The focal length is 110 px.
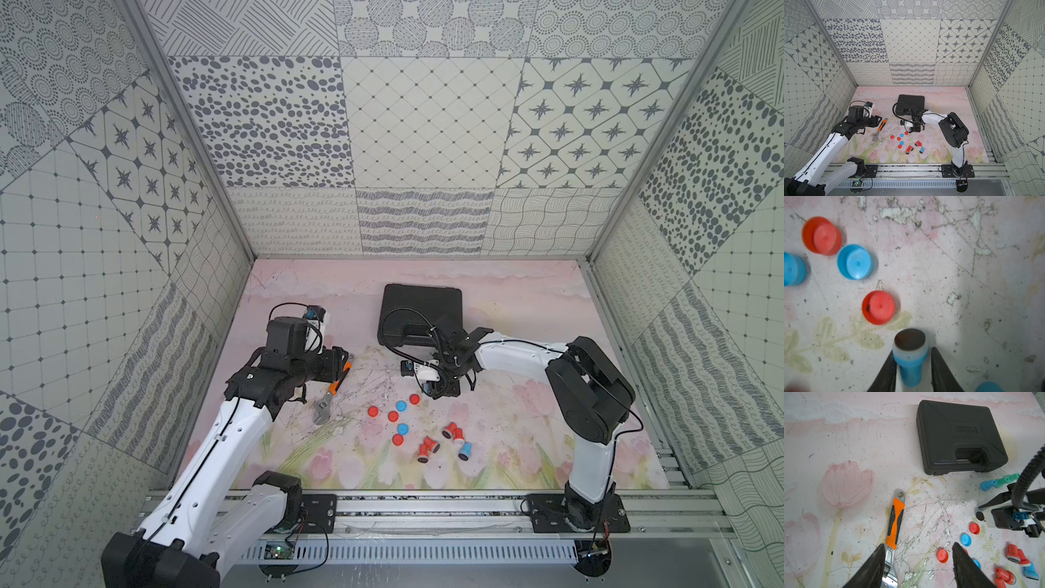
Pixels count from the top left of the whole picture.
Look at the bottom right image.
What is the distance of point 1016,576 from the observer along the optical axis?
27.6 cm

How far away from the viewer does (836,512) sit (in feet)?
0.808

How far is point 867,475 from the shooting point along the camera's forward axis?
27.7 centimetres

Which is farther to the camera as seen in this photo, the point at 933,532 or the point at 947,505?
the point at 947,505

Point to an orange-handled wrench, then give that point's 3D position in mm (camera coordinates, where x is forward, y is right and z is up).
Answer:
(895, 526), at (245, -41, -74)

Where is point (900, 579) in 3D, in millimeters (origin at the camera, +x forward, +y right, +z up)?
(235, -29, -173)

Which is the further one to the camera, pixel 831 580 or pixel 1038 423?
pixel 1038 423

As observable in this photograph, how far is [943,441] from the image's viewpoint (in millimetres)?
263

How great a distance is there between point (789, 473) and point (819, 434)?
0.108 meters

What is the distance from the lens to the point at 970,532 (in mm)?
284

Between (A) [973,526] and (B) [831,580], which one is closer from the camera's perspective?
(B) [831,580]

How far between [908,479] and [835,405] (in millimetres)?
281

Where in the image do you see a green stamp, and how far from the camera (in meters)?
(1002,481), 0.309 meters

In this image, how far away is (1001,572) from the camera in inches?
10.06

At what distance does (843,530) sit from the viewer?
24.0 cm

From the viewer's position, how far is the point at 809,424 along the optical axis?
0.933ft

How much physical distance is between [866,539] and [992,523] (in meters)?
0.250

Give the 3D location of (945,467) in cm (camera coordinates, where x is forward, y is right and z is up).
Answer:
(25.9, 7.5, 5.1)
